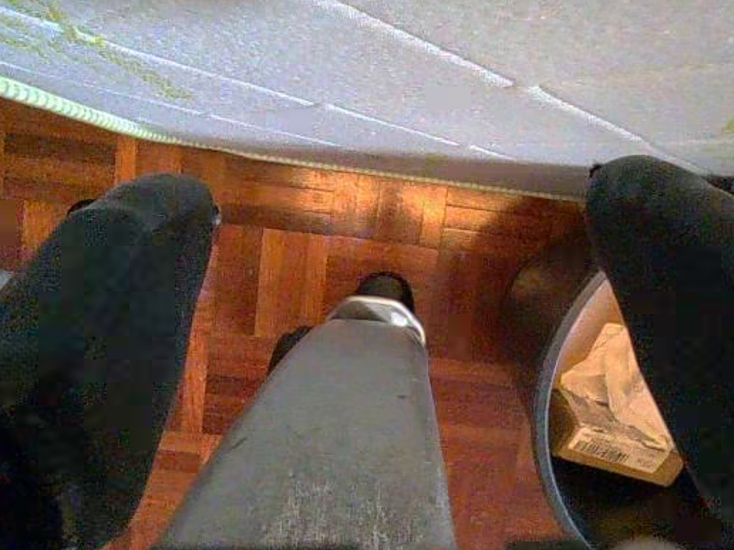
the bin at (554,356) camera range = 14.4 inches
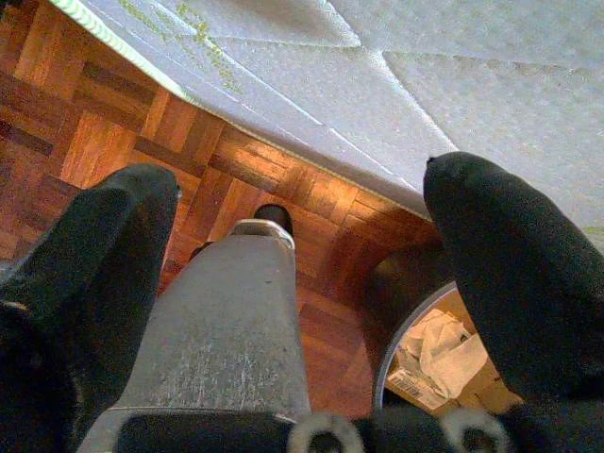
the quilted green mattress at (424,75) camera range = 5.2 inches
